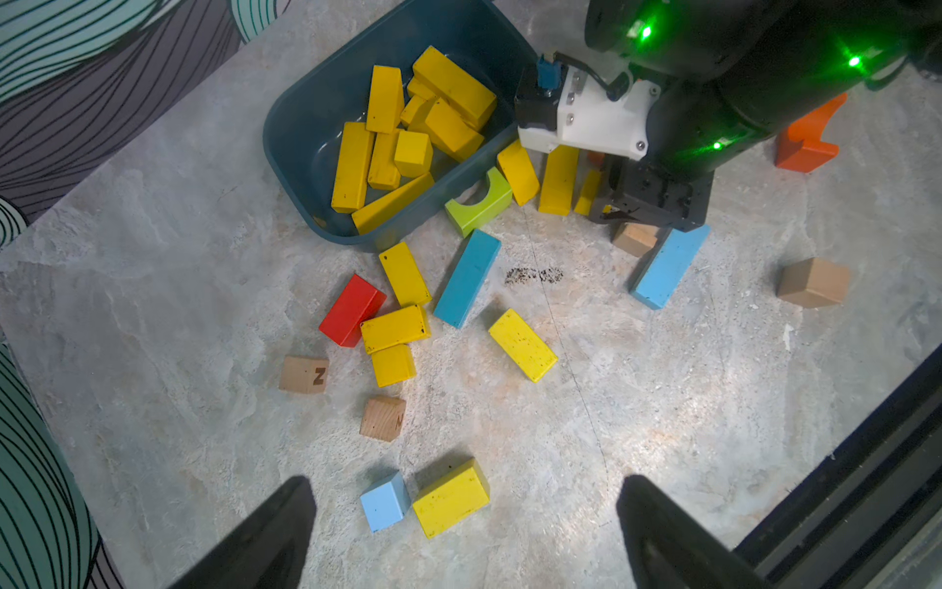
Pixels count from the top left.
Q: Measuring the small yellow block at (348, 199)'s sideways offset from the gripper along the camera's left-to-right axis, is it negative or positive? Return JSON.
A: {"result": "negative"}
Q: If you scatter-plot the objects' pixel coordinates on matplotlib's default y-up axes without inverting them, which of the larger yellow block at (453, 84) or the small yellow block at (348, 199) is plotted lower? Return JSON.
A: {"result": "the larger yellow block"}
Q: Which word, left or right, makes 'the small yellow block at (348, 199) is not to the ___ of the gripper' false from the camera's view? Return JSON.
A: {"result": "left"}
